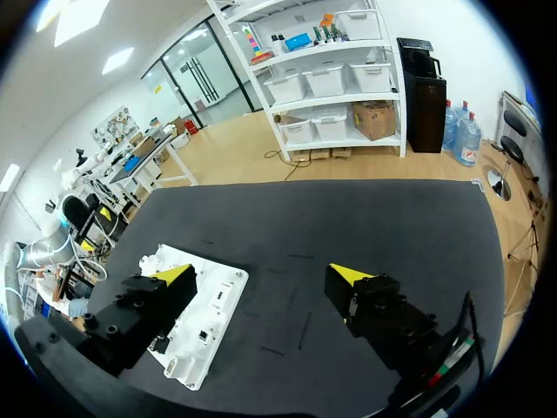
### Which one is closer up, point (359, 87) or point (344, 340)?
point (344, 340)

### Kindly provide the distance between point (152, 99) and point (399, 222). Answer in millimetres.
4835

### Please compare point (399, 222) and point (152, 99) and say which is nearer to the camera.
point (399, 222)

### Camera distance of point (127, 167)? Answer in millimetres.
1518

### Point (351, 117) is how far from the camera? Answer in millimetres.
1420

